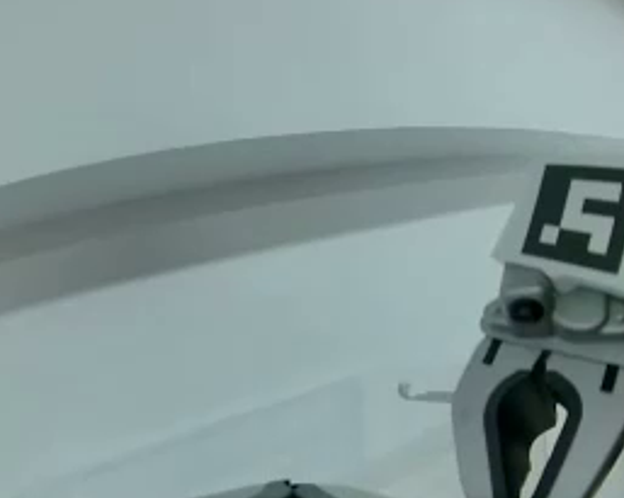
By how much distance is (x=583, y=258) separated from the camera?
0.149 m

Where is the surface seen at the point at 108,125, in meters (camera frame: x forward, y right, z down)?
(0.408, -0.247, -0.158)

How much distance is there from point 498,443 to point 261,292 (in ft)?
1.336

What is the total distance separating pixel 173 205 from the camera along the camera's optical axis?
49.6cm

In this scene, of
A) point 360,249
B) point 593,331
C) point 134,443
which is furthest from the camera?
point 360,249

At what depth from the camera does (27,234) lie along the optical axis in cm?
40.8

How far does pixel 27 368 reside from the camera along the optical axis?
38.3 cm

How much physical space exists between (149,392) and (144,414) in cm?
3.1

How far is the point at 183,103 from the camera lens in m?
0.450

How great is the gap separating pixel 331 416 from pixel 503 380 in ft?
1.382

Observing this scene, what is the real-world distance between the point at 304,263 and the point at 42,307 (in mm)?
378

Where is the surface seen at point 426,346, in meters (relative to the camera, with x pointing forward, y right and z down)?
(0.631, 0.208, 0.172)

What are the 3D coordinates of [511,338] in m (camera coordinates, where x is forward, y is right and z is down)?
(0.183, 0.109, 0.047)

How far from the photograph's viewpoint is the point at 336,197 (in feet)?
1.939

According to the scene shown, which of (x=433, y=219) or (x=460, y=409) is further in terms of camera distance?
(x=433, y=219)

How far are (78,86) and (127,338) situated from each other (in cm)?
33.2

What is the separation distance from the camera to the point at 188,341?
47.0 centimetres

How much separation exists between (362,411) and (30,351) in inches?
19.97

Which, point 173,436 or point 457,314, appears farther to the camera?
point 457,314

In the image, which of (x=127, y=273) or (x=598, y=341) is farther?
(x=127, y=273)

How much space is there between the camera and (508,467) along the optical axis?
0.155 m

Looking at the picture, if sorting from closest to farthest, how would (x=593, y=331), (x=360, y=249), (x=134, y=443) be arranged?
(x=593, y=331) < (x=134, y=443) < (x=360, y=249)

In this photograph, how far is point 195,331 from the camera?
477mm
